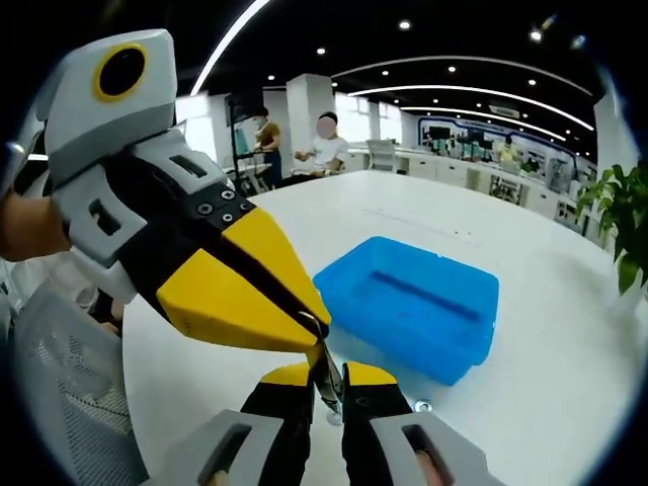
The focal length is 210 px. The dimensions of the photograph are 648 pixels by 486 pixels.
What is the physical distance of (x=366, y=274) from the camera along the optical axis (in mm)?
275

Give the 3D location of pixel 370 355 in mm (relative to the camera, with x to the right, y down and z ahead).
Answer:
(40, 92, 183)

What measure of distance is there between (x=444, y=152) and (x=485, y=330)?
5188mm

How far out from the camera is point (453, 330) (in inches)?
7.50

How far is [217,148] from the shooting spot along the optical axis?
11.246ft

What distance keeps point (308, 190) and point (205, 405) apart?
727 mm

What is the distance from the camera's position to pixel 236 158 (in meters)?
1.582

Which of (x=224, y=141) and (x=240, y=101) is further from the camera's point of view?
(x=224, y=141)

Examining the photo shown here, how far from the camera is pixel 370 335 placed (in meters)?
0.186

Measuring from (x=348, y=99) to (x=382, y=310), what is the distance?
568.6 centimetres

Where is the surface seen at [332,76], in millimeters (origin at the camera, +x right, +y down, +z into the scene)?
(116, -3616, 3125)

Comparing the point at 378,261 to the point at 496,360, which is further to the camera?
the point at 378,261

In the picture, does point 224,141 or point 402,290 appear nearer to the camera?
point 402,290

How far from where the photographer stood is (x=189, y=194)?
0.211 feet

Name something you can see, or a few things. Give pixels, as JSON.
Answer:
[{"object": "smooth white table", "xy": [547, 405]}, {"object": "flat ring-shaped washer", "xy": [423, 407]}, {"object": "container", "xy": [447, 339]}]

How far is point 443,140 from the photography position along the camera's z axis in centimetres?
378.5

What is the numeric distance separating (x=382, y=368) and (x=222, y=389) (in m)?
0.148

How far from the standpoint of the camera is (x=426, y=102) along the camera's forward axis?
4.176 m
